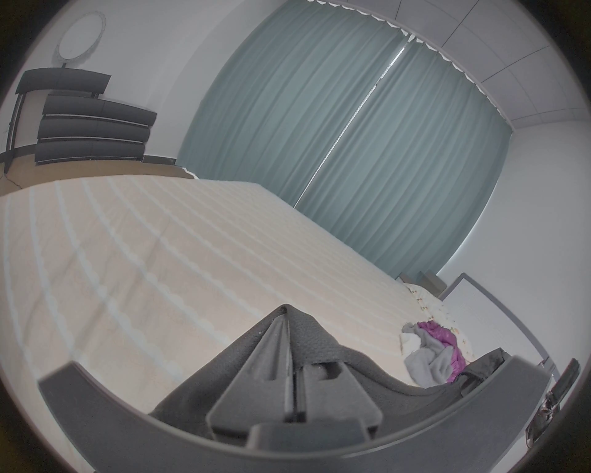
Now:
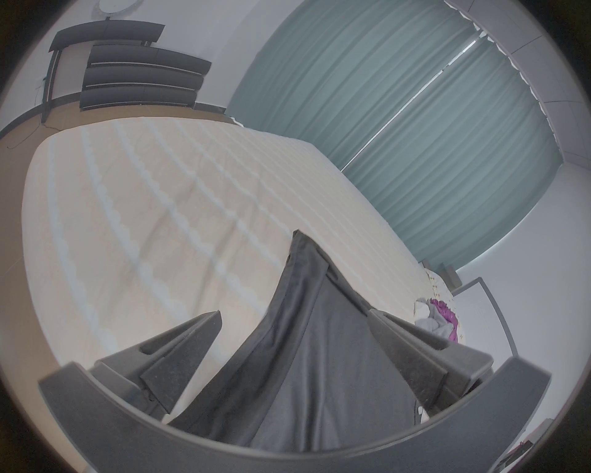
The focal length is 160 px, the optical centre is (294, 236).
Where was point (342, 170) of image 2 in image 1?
[295, 206]
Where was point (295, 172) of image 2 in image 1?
[222, 218]
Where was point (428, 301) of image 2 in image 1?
[415, 327]
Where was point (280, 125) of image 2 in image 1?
[229, 170]
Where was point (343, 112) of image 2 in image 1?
[287, 147]
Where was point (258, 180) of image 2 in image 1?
[157, 239]
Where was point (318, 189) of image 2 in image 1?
[252, 232]
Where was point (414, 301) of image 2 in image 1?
[399, 332]
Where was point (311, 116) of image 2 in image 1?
[257, 156]
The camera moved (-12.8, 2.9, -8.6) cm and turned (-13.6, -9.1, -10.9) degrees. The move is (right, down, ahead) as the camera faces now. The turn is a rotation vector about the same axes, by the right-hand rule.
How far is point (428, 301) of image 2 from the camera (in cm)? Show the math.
Same point in image 1: (415, 327)
Lens distortion: too large to triangulate
Estimated depth ≈ 56.1 cm
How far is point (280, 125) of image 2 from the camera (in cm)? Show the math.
Same point in image 1: (229, 170)
Lens distortion: too large to triangulate
Estimated depth ≈ 148.4 cm
